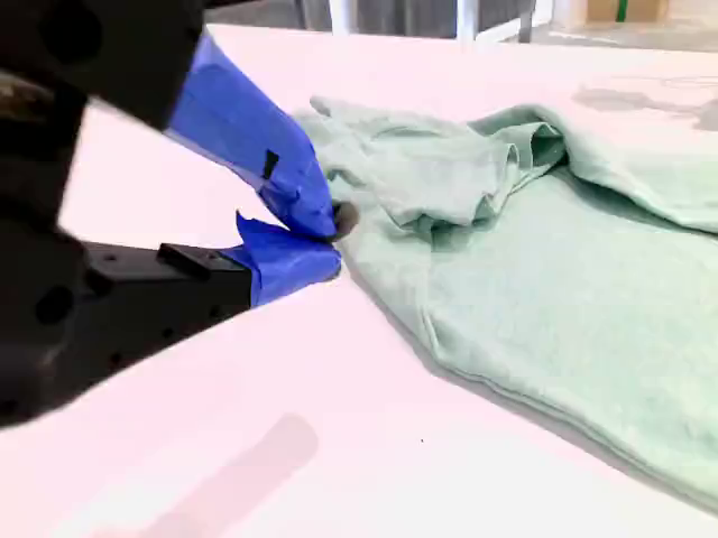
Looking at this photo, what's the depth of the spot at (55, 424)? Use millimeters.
167mm.
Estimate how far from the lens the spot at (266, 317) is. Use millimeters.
211mm.
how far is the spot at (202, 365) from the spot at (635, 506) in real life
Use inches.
5.9in.
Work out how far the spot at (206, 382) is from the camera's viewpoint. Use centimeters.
18.0cm.
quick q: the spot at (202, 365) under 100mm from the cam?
No.
